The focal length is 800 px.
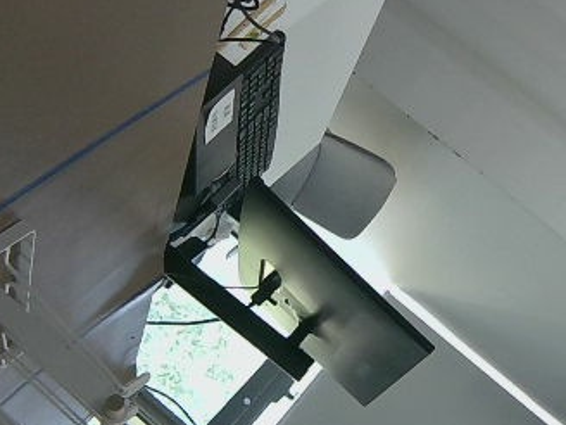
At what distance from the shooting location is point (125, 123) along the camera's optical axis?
0.71 meters

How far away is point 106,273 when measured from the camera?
3.069ft

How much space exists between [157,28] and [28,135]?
0.426 ft

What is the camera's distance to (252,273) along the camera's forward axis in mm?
1284

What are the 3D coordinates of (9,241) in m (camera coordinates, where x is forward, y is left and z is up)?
(0.670, 0.216, -0.022)

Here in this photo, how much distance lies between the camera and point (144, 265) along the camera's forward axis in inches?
40.62

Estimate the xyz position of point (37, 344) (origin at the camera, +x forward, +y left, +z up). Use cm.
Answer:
(63.1, 18.3, -9.9)

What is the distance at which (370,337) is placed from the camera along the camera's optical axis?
1080 millimetres

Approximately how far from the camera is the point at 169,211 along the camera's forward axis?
97.3 centimetres

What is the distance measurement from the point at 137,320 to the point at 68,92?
618 mm

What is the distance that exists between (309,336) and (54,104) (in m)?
0.76

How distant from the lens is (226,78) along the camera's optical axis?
0.96m

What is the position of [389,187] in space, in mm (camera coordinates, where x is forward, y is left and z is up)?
(2337, -311, 73)

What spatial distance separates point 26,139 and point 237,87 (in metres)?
0.42

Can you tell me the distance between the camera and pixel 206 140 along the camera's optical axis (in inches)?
39.93

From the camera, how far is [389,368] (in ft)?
3.67
